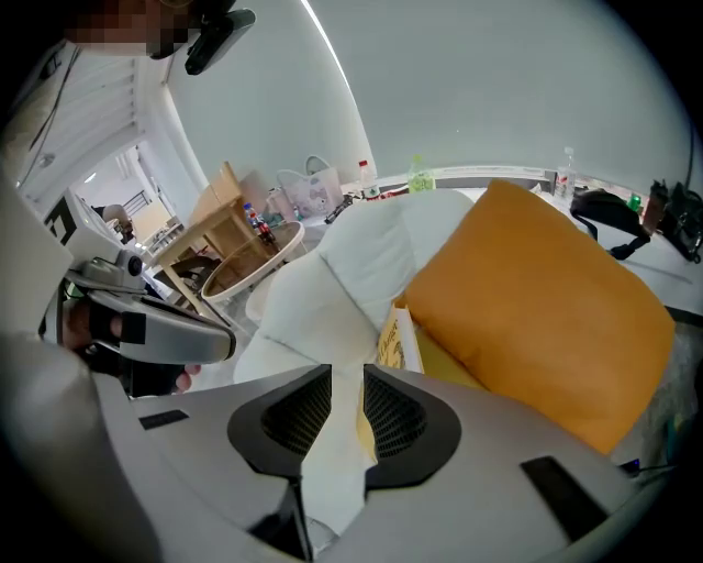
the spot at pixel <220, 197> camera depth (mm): 1058
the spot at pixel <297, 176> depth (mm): 777
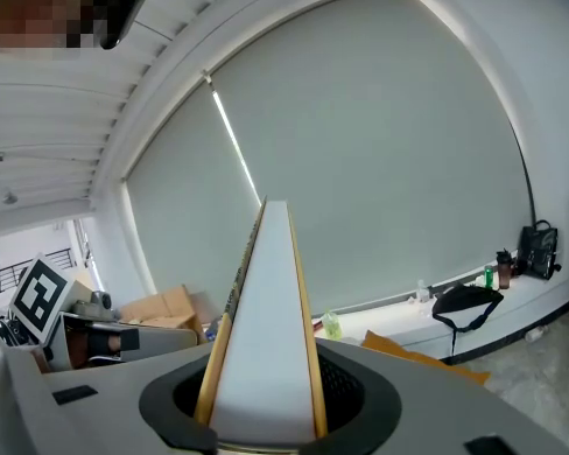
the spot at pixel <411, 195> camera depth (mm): 843
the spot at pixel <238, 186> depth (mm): 1223
